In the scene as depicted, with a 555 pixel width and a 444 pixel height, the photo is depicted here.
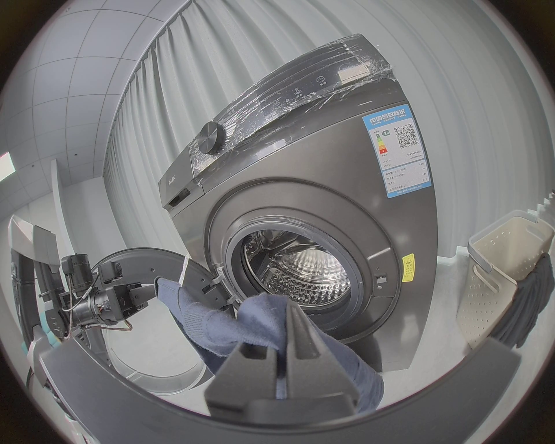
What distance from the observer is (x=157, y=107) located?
0.86 metres

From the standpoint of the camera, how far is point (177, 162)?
31.3cm

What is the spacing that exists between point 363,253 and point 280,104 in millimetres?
257

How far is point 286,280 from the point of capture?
567mm

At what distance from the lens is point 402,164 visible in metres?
0.15

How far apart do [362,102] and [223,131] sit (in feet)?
0.72

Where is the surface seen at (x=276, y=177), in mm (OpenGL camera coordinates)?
(-1, 68, -228)

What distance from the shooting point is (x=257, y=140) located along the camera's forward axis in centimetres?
21.2

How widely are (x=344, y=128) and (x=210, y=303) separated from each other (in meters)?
0.47

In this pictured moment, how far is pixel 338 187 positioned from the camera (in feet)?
0.65

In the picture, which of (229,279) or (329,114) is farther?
(229,279)

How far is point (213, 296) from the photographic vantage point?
363mm

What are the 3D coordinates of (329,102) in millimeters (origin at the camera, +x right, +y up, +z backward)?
(67, 153, -156)

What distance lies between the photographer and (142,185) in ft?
4.16

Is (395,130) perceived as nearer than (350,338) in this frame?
Yes

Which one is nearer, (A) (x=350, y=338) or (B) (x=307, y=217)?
(B) (x=307, y=217)

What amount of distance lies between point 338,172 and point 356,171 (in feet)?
0.08
